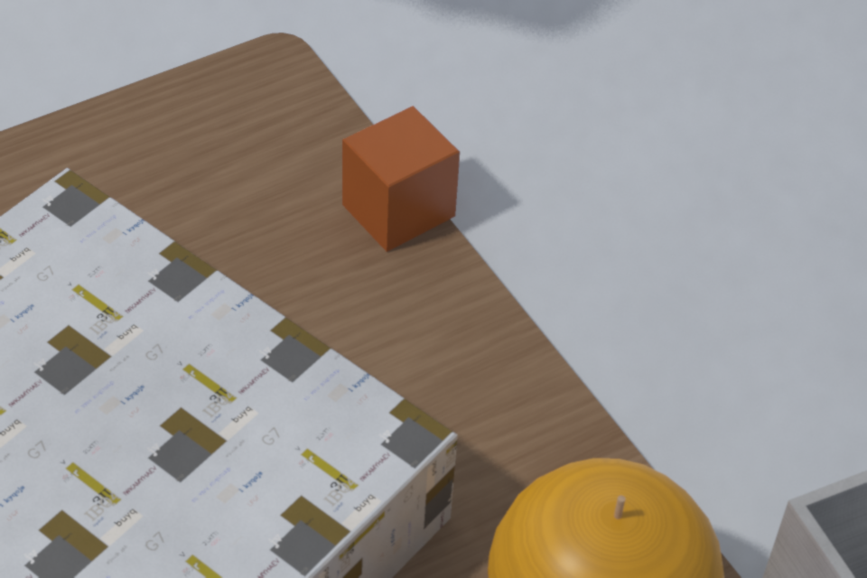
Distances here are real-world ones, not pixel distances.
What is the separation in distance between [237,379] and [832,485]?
21.2cm

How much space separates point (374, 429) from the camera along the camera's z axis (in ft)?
2.14

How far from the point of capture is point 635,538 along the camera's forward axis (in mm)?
604

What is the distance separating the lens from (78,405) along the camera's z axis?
65.4 centimetres

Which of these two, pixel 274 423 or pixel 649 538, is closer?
pixel 649 538

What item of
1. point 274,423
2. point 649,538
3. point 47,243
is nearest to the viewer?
point 649,538

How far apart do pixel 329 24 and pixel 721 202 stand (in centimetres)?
20.7

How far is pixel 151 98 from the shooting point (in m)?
0.83

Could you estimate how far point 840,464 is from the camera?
0.72 meters

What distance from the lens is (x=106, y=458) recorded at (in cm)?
64.0

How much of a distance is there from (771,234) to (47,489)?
1.113 feet

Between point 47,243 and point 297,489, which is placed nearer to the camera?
point 297,489

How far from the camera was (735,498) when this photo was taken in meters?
0.71

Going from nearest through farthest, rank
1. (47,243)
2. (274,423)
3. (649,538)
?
(649,538)
(274,423)
(47,243)

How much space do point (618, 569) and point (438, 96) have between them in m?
0.31

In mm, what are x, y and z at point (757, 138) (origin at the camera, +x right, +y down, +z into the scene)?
(147, -68, 837)

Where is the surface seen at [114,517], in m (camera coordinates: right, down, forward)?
(-0.108, 0.077, 0.624)

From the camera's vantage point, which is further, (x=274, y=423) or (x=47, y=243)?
(x=47, y=243)

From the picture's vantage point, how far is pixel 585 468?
629 millimetres

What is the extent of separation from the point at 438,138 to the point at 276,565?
0.23 metres

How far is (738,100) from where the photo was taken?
2.799ft

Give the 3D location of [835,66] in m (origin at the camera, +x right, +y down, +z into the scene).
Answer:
(0.190, -0.105, 0.871)

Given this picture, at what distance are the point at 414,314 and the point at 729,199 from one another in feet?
0.51
